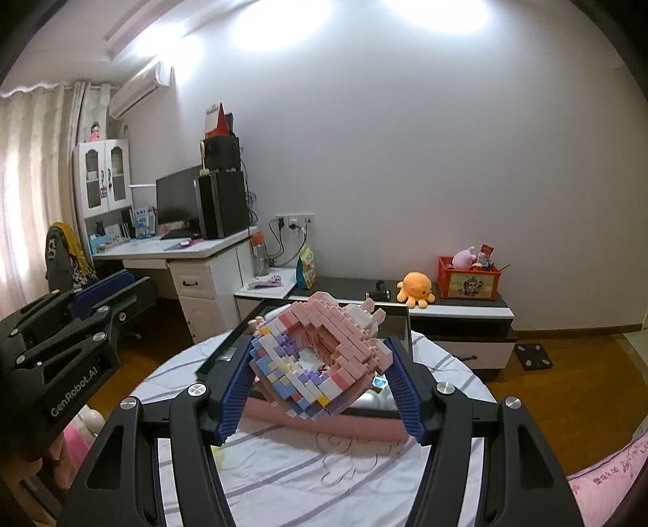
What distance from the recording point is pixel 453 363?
0.34 meters

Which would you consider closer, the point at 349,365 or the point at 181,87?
the point at 349,365

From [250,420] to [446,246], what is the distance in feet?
4.36

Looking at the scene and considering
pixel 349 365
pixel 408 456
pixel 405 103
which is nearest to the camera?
pixel 349 365

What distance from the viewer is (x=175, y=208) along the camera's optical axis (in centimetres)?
148.8

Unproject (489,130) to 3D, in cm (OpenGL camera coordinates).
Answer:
(93.1, 80.5, -95.2)

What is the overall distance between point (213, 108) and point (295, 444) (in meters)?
1.54

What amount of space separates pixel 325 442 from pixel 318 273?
132.1 cm

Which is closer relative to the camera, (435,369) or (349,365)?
(349,365)

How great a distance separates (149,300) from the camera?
0.14 m

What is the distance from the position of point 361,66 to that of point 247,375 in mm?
1546

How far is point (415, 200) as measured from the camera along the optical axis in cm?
123.3

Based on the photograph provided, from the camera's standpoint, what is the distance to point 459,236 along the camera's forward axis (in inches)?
48.30

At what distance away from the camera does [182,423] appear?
0.180 feet

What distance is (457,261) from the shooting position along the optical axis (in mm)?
1141

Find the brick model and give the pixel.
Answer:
(320, 361)

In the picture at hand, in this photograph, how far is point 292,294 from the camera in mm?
1319

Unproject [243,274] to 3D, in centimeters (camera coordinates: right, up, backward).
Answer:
(-43.3, 1.9, -139.6)
